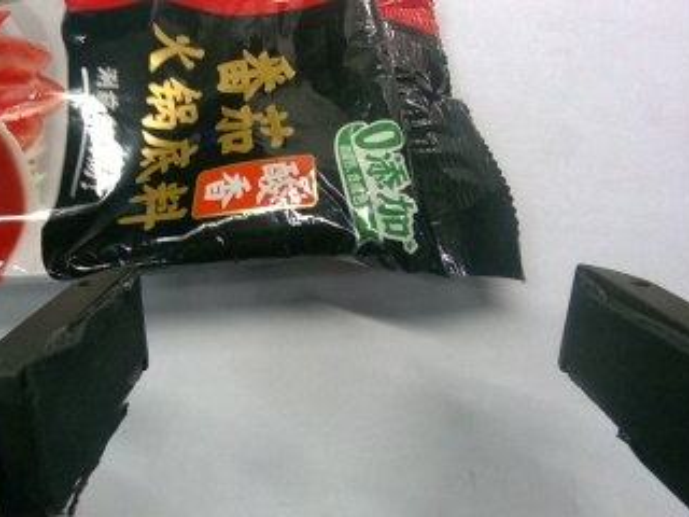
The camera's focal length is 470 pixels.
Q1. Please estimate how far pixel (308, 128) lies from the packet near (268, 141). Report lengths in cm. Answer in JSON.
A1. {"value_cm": 1.3}

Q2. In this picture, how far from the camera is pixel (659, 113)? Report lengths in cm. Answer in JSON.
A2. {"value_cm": 19.3}

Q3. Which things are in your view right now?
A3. I can see a shiny food packet with Chinese writing, a pale surface, and my two dark gripper fingers.

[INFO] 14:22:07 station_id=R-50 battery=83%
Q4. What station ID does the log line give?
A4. R-50

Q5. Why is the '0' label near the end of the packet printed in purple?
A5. It isn't purple; the '0' label near the end of the packet is green and white.

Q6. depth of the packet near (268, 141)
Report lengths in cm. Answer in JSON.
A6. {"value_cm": 13.6}

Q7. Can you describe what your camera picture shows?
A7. A mostly black packet of tomato hot pot base with yellow Chinese characters lies on a whitish surface, beyond the two dark fingers of my gripper.

